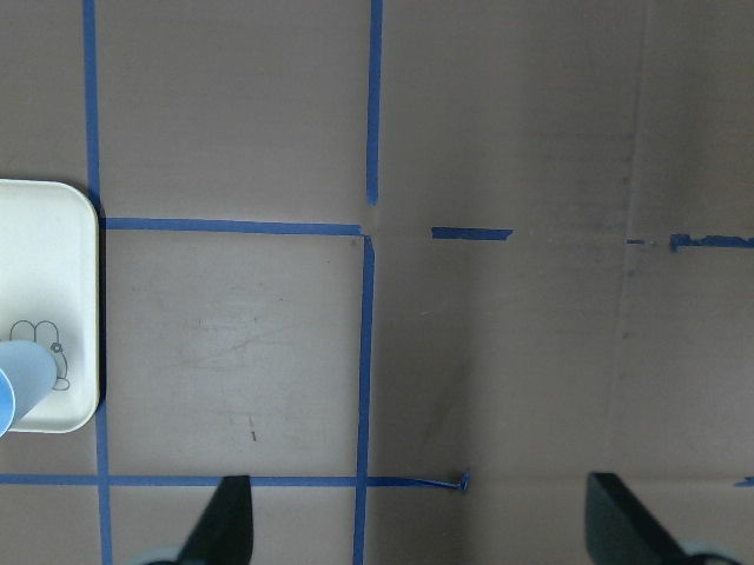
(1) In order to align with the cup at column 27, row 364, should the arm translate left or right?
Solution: Left.
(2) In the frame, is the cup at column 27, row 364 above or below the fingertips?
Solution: Above.
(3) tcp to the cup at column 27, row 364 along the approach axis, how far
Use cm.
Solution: Roughly 27.8 cm.
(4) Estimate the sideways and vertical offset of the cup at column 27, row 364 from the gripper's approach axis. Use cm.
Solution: Left by 29.8 cm, then down by 3.6 cm.
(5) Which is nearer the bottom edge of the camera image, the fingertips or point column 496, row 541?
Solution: Point column 496, row 541.
